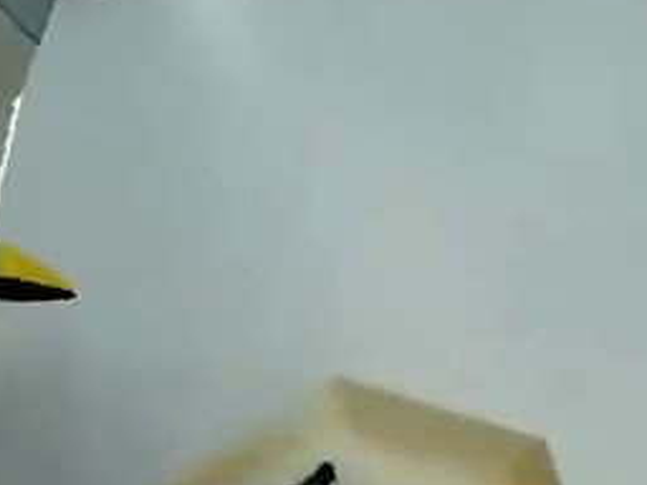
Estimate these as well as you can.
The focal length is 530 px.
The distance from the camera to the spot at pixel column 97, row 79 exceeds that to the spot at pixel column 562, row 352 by 33 cm.
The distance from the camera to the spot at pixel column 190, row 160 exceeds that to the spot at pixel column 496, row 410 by 19 cm.
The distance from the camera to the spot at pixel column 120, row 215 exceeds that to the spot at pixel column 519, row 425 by 16 cm.
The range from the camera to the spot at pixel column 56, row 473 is 27 cm.
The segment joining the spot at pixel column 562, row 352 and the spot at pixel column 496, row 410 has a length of 6 cm.
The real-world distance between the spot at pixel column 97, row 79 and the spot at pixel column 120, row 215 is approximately 30 cm.
